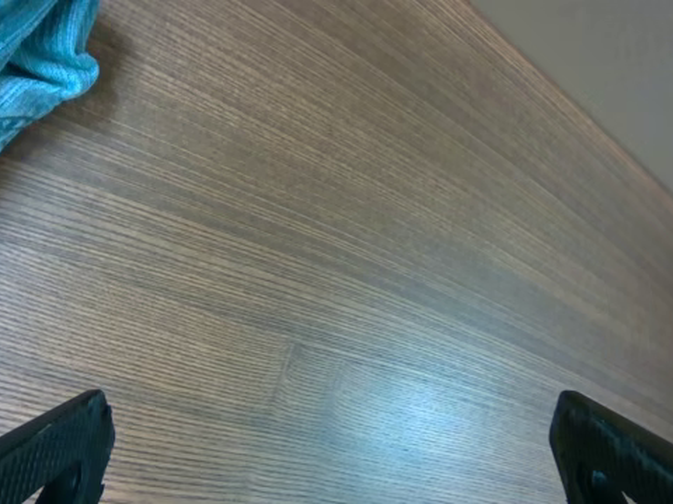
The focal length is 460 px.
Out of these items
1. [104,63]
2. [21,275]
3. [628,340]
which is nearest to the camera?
[21,275]

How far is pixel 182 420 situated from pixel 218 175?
127mm

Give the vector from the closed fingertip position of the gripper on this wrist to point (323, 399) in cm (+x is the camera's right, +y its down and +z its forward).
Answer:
(-0.7, 5.2, 17.0)

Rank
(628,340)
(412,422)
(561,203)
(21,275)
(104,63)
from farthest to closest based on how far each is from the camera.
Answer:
1. (628,340)
2. (561,203)
3. (412,422)
4. (104,63)
5. (21,275)

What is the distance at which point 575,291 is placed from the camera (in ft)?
1.29

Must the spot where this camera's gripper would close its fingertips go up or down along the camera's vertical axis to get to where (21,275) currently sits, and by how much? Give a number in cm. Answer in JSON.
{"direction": "up", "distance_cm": 2.4}

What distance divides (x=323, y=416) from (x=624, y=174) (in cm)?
38.3

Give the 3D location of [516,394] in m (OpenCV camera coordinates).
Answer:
(0.139, 0.110, 0.349)

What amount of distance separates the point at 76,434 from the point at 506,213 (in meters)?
0.33

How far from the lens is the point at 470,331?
32.8 cm

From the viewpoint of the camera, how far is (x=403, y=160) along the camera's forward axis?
0.31 m

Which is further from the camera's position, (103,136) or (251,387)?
(251,387)

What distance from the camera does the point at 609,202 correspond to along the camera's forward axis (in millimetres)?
428

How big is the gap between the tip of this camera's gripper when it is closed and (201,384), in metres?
0.16

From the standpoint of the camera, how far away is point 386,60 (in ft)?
1.00

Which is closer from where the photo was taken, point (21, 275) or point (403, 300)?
point (21, 275)

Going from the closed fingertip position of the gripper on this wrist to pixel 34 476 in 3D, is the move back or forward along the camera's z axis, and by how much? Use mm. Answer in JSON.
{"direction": "back", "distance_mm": 24}

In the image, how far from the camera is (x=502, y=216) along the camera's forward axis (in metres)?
0.35

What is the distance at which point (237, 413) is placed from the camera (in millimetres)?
240

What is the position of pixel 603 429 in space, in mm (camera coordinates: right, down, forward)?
(46, 31, 78)

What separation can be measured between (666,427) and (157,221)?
0.52 metres

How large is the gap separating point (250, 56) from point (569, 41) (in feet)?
0.82

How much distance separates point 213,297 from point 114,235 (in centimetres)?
5.7

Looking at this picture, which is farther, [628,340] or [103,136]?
[628,340]

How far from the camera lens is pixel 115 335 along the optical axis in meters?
0.21

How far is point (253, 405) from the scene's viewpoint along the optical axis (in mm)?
244

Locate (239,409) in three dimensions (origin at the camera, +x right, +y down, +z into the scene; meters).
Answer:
(-0.051, 0.083, 0.240)
